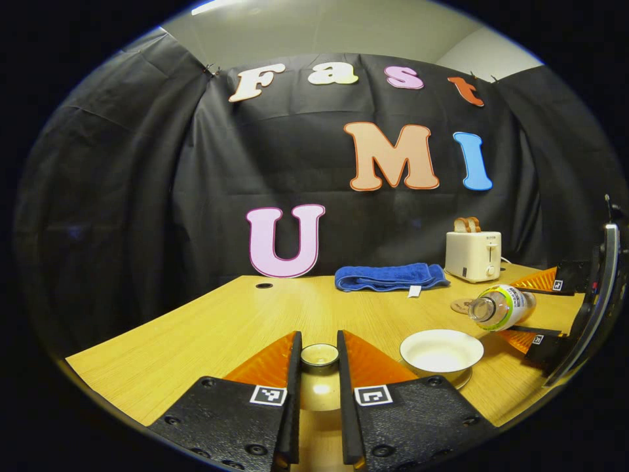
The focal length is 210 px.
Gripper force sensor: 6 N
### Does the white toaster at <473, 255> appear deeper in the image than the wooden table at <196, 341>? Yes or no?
Yes

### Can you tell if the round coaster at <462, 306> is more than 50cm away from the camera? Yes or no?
No

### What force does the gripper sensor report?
The gripper force sensor reports 6 N.

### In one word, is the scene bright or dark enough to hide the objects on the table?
Bright

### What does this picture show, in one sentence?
A gripper with orange and black fingers is over a wooden table holding a toaster, a blue towel, a bottle and a white bowl, with colourful letters on a black curtain behind.

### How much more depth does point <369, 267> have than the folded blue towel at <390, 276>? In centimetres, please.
About 9.7cm

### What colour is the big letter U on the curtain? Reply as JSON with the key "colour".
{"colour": "pink"}

